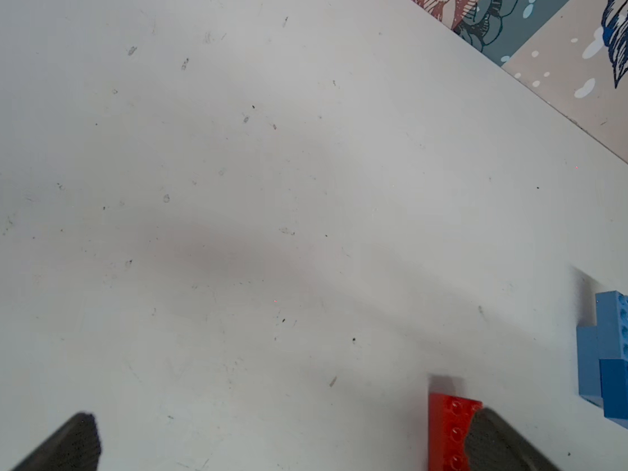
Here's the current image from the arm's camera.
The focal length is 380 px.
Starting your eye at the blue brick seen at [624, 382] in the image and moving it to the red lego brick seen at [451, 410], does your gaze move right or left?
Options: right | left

left

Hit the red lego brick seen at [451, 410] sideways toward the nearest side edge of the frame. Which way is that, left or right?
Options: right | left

right

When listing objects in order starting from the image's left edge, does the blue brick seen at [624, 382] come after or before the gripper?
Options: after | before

after

